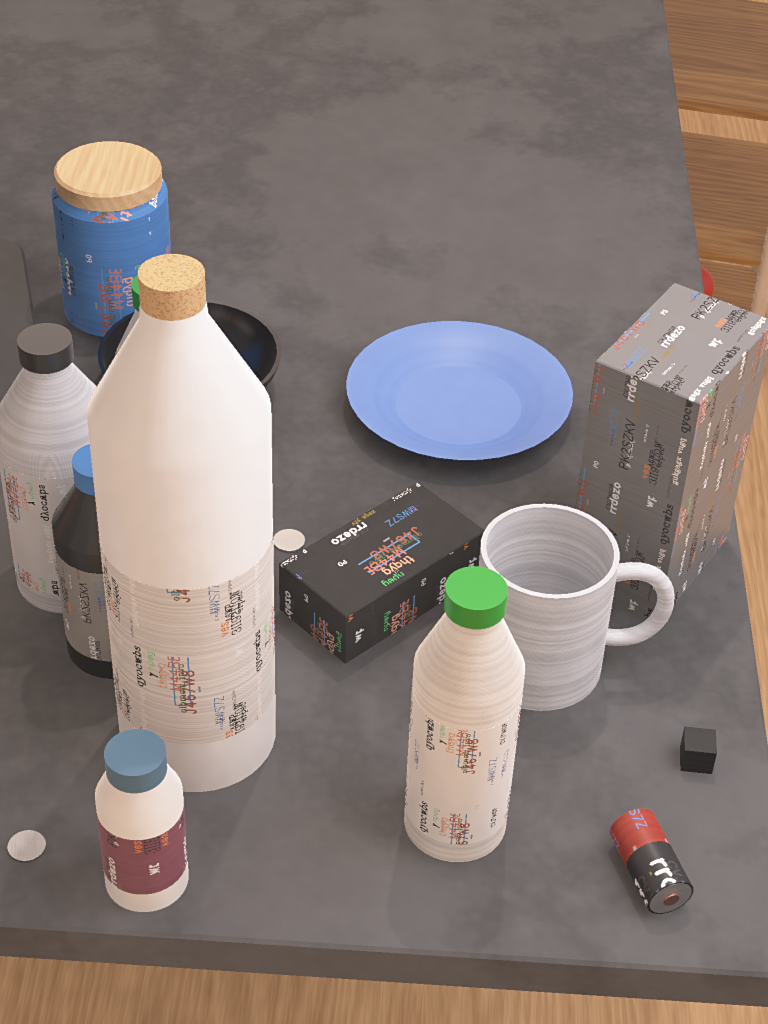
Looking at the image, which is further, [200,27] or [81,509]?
[200,27]

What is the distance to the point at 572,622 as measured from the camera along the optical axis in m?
0.971

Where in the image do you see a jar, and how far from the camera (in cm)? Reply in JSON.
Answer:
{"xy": [107, 228], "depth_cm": 120.4}

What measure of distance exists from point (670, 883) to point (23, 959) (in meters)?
0.892

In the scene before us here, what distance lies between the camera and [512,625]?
0.979m

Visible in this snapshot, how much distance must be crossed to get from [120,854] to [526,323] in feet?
1.905

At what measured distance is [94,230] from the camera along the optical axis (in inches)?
47.46

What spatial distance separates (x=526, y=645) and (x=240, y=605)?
7.24 inches

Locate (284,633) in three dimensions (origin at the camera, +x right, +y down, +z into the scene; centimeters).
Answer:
(-6.0, 7.3, 105.7)

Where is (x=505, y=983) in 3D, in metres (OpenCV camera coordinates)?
(0.063, 0.243, 0.905)

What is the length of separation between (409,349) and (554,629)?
343 millimetres

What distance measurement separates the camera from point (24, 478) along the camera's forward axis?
0.996 meters

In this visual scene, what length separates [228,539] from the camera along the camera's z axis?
849 millimetres

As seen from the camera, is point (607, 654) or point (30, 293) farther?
point (30, 293)

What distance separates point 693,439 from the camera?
97.4cm

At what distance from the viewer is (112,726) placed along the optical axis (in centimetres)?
99.7

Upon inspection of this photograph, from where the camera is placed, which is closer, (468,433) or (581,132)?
(468,433)

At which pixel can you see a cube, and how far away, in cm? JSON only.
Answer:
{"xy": [698, 750], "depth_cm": 97.5}

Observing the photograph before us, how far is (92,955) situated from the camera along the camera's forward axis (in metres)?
0.909
